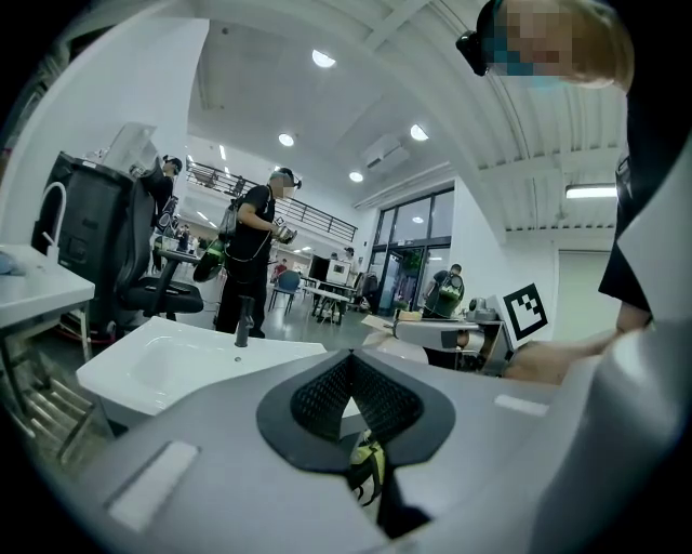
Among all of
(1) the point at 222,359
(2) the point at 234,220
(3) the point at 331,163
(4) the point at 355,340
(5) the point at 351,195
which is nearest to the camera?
(1) the point at 222,359

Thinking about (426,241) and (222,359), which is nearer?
(222,359)

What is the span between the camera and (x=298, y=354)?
0.586 meters

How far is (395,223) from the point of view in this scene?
592.5cm

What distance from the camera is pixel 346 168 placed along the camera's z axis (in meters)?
5.584

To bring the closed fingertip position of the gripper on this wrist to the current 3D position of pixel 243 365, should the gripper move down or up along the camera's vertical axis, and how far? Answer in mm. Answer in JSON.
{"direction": "down", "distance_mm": 227}

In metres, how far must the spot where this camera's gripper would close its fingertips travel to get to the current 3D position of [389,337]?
0.116

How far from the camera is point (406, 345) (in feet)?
0.648

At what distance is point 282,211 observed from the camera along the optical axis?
5.684m

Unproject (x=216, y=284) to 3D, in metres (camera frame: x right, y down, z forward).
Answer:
(-3.114, 0.244, 3.265)

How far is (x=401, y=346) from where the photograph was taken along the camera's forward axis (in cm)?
19.8

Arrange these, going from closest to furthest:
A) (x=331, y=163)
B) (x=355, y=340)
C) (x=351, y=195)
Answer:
(x=355, y=340), (x=331, y=163), (x=351, y=195)

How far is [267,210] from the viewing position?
1.179 metres

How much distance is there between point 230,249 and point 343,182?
6.370 metres

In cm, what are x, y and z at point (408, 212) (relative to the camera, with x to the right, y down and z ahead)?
(215.9, -220.6, 549.0)

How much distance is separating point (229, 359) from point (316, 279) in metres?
2.724

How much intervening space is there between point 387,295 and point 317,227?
3.760 meters

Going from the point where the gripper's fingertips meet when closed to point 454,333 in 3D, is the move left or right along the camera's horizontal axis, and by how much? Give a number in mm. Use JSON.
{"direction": "right", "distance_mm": 114}

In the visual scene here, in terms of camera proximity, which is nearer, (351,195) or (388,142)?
(388,142)

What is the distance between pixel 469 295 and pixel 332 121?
19.543 ft

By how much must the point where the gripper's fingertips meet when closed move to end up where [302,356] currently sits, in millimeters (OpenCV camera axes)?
(-186, 267, 471)

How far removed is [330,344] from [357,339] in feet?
2.019

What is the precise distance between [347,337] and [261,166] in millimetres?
6963

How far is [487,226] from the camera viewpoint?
9.529 feet

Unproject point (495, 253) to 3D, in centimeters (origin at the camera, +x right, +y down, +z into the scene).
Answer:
(304.2, -41.4, 268.4)

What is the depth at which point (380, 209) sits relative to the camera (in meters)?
6.547

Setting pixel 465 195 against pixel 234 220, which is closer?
pixel 234 220
